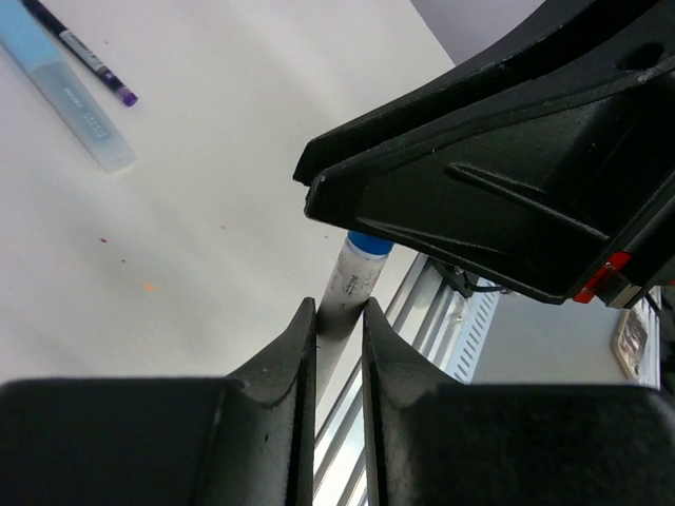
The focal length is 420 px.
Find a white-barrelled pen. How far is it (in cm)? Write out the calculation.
Pixel: (351, 290)
Opposite edges: (318, 308), (354, 323)
Size in pixels = √((354 − 318)² + (323 − 308)²) = 39 px
True size ≈ 1.3 cm
Distance = focal length × true size ÷ size in pixels = 420 × 1.3 ÷ 39 = 14.0 cm
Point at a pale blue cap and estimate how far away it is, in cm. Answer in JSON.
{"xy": [74, 100], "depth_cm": 26.1}
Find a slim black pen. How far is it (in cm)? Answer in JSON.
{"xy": [84, 53], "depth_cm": 27.9}
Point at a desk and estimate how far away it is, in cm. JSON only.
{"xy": [232, 190], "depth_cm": 33.1}
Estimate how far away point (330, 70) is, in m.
0.448
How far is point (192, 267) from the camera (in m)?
0.293
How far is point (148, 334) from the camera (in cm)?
26.3
